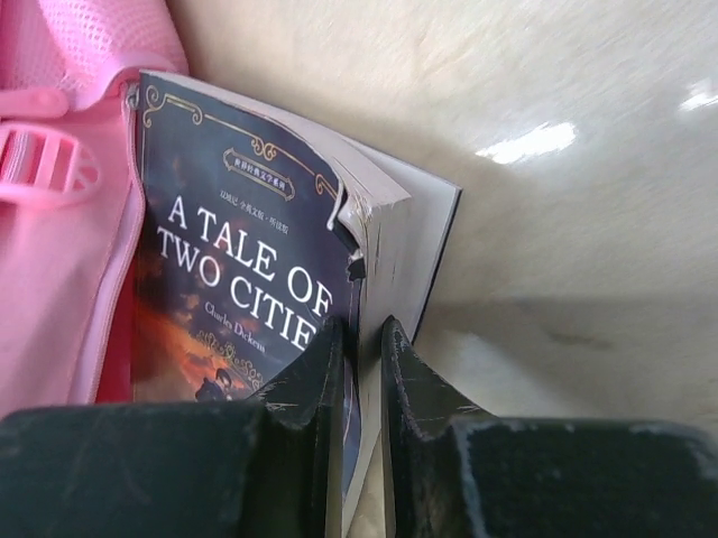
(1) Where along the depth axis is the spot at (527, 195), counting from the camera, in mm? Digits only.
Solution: 121
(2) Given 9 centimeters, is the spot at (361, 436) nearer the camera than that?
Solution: No
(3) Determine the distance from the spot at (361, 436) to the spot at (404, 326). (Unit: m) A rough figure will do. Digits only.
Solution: 0.04
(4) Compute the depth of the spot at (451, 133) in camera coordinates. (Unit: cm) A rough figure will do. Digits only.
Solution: 13
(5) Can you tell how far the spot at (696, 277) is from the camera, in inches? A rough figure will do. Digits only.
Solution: 4
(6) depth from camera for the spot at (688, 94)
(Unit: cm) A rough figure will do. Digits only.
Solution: 9
